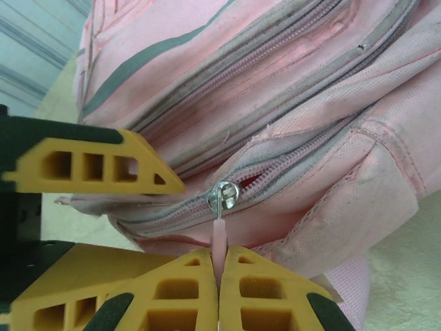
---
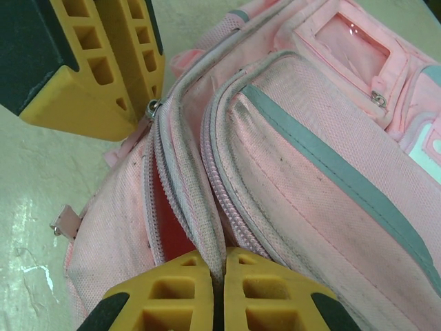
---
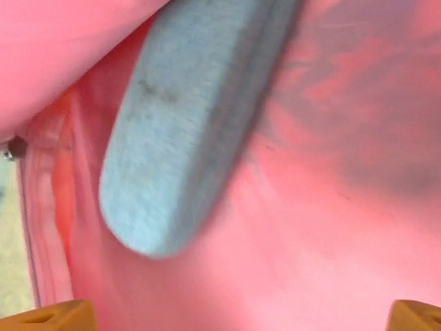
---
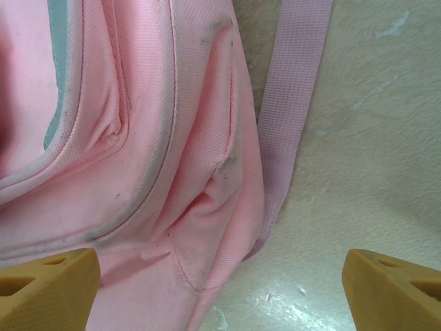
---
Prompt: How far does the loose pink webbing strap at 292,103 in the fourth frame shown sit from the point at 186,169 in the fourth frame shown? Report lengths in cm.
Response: ~7.2 centimeters.

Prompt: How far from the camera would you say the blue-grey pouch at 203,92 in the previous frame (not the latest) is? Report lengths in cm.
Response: ~16.1 centimeters.

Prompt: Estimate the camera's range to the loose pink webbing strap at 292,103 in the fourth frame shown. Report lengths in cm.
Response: ~13.5 centimeters.

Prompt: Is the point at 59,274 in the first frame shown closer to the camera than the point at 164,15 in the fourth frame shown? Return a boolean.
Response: False

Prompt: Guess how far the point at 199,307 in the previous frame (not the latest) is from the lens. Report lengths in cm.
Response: ~18.5 centimeters.

